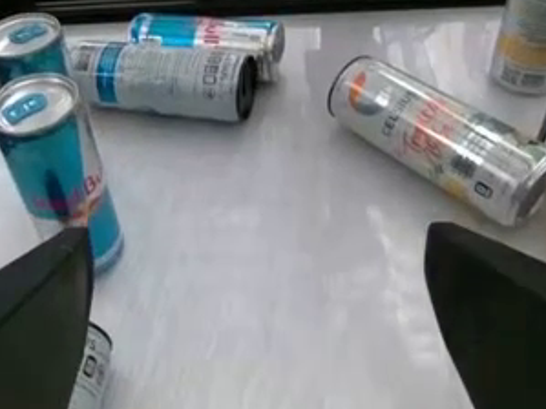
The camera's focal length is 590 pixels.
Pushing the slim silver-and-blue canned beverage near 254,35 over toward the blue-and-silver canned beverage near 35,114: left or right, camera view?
left
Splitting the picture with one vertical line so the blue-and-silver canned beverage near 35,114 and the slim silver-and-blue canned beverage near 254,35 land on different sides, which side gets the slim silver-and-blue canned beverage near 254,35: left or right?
right
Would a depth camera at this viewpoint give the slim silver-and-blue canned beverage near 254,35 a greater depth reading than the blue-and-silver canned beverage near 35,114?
yes
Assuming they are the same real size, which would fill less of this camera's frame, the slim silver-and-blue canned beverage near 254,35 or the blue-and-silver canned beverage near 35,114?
the slim silver-and-blue canned beverage
